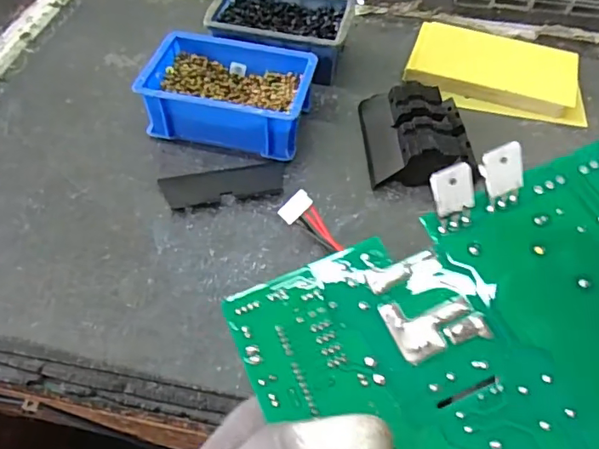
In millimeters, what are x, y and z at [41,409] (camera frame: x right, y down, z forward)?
(-191, 137, 394)

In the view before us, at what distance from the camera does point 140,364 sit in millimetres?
354

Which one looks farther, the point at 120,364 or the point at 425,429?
the point at 120,364

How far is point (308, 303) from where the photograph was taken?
20.5cm

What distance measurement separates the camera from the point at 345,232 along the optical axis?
1.442 ft

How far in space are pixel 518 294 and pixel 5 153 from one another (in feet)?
1.477

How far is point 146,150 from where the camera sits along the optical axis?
48.8 cm

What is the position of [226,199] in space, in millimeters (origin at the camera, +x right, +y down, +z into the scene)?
(-62, -21, 453)

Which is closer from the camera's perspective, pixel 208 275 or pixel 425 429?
pixel 425 429

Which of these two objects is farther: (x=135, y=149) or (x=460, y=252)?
(x=135, y=149)

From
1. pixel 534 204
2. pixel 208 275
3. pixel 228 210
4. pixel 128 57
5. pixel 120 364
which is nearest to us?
pixel 534 204

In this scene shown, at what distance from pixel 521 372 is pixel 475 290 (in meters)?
0.034

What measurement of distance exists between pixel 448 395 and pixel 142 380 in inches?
9.02

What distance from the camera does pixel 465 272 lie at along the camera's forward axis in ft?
0.684

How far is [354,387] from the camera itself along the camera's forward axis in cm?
18.9

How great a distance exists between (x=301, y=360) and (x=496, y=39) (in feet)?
1.742

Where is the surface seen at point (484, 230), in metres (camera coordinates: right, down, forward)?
(0.076, 0.003, 0.217)

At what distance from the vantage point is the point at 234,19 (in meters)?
0.560

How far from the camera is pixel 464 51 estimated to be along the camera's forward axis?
59.0 centimetres

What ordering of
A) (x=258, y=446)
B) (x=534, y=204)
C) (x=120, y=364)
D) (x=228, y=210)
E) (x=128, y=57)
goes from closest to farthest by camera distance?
(x=258, y=446)
(x=534, y=204)
(x=120, y=364)
(x=228, y=210)
(x=128, y=57)

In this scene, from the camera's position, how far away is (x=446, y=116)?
508 mm

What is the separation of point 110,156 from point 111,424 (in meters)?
0.230

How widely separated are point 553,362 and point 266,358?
0.103m
